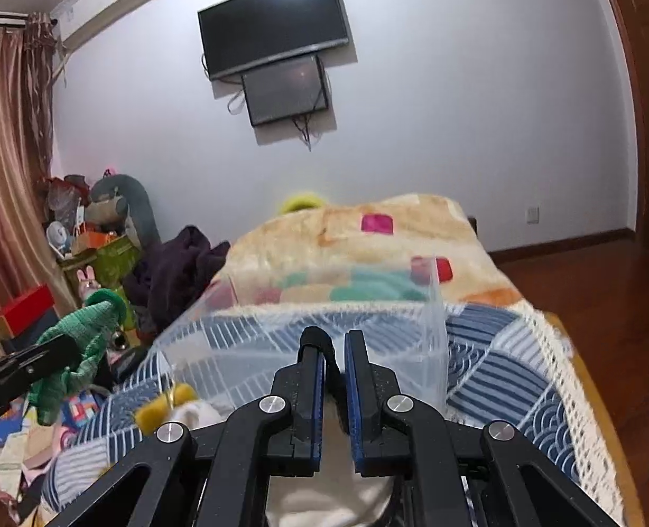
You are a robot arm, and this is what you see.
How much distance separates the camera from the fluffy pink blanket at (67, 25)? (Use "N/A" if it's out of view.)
N/A
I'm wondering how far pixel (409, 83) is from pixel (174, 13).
1.36 m
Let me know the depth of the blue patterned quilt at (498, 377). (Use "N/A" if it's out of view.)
0.24 m
